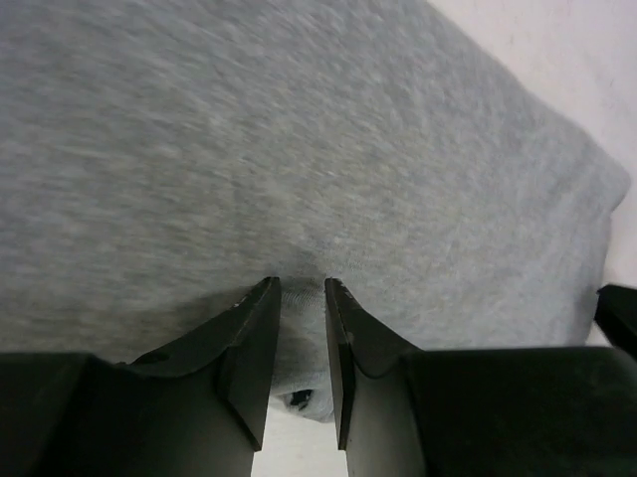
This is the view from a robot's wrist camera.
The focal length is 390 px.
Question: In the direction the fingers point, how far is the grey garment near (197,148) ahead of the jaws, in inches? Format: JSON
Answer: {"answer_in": 0.9}

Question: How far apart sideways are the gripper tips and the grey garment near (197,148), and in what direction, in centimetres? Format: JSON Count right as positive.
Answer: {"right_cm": -3.3}

